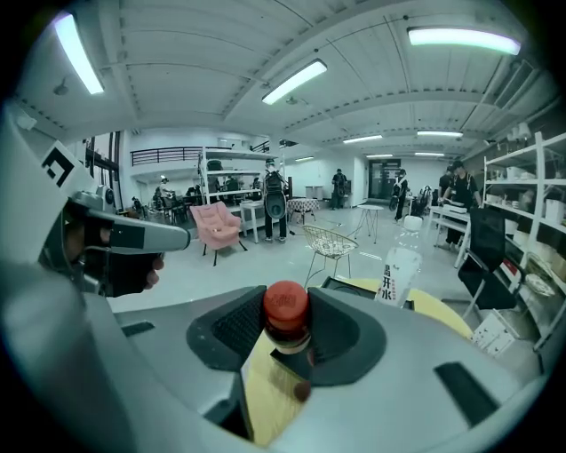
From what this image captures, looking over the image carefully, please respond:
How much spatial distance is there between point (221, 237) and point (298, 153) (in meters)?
5.18

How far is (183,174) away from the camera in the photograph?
283.63 inches

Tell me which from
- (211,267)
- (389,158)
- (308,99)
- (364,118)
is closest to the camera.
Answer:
(211,267)

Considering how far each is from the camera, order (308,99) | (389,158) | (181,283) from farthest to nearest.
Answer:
1. (389,158)
2. (308,99)
3. (181,283)

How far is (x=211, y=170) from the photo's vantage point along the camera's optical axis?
2.31 metres

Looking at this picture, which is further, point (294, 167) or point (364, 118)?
point (294, 167)

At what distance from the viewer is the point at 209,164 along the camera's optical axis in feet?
7.78

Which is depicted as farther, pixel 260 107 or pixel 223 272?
pixel 260 107

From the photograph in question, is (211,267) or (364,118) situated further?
(364,118)

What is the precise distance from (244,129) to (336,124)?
2.58 metres

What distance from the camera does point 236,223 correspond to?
2181 millimetres

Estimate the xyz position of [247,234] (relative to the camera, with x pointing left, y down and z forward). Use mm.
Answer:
(860, 185, 3175)

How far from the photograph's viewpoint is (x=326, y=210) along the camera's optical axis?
17.084ft

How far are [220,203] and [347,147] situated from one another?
521.1cm

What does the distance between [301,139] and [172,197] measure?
17.102ft

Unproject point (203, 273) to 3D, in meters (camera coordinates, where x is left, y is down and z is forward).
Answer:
(1.161, 0.684, 1.734)

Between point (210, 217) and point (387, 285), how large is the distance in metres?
2.56

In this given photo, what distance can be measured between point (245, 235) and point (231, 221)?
0.85 meters

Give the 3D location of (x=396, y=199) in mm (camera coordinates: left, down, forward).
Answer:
(-3370, -779, 3191)

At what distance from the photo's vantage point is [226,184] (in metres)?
2.77

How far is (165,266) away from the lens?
71.77 inches

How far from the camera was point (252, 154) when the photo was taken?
2881 mm

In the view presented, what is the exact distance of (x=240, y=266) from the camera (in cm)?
190.0
